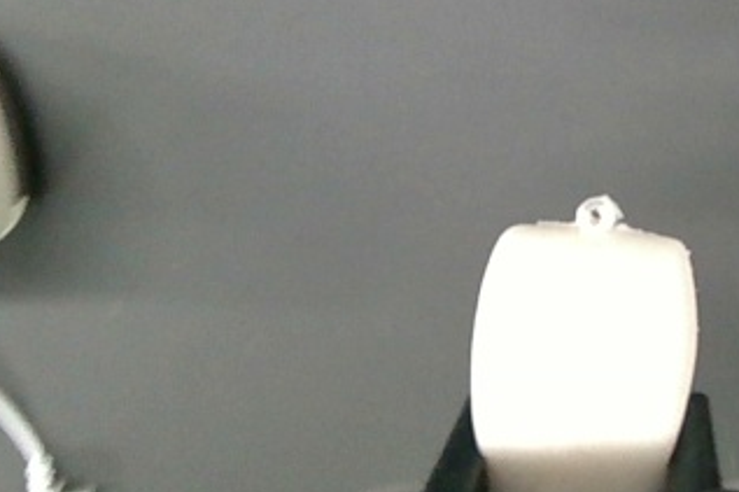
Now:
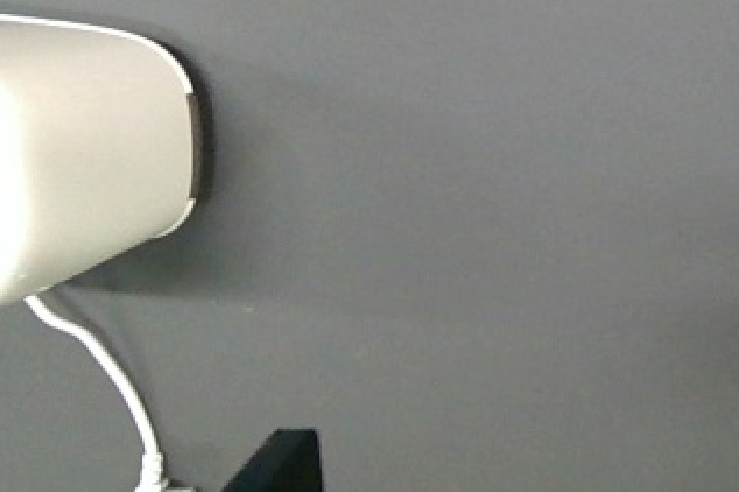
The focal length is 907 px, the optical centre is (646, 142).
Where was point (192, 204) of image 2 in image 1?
[23, 202]
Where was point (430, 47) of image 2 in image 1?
[275, 7]
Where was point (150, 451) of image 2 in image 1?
[34, 459]
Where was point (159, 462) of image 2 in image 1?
[49, 466]
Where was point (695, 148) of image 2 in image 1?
[599, 105]
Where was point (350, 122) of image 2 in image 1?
[195, 98]
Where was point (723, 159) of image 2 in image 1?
[633, 116]
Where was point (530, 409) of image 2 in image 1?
[444, 388]
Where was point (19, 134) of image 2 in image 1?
out of view
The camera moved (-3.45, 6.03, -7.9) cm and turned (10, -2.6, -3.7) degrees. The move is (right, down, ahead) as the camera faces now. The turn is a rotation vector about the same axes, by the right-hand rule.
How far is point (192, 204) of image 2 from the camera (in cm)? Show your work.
Same point in image 1: (23, 202)
Lens distortion: too large to triangulate
Depth ≈ 58.0 cm
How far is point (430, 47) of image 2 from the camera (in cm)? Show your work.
Same point in image 1: (275, 7)
Lens distortion: small
With the camera's turn undone = (275, 7) rotated by (-10, 2.6, 3.7) degrees = (331, 146)
Disparity in x = 331 - 430 = -99 px
Pixels from centre = 331 - 646 = -315 px
Depth = (focal length · move right - pixels from centre · move ahead) / disparity = (907 · (-3.45) - (-315) · (-7.9)) / (-99) = (-3129.15 - 2488.5) / (-99) = -5617.65 / (-99) = 56.7 cm
